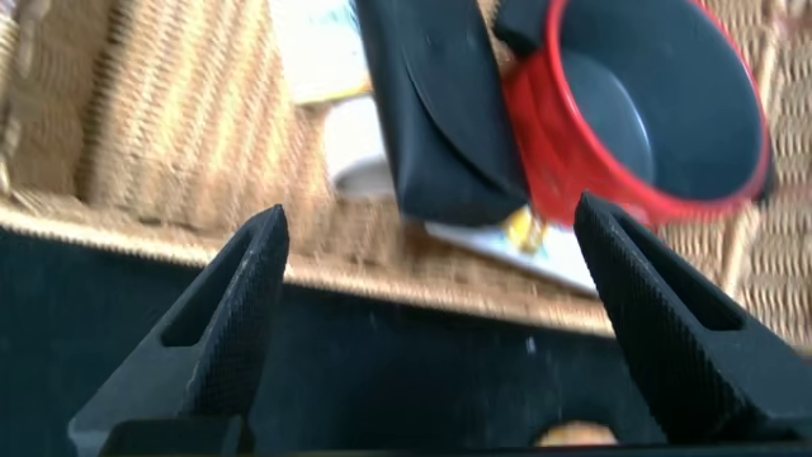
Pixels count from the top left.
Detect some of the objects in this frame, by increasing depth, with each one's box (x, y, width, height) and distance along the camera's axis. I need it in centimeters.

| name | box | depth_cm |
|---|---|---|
| black case | [357, 0, 171, 226] | 19.2 |
| white cup | [324, 95, 71, 104] | 21.9 |
| wicker basket | [0, 0, 812, 348] | 23.4 |
| white packet | [270, 0, 102, 104] | 23.8 |
| white packet | [425, 223, 171, 72] | 25.6 |

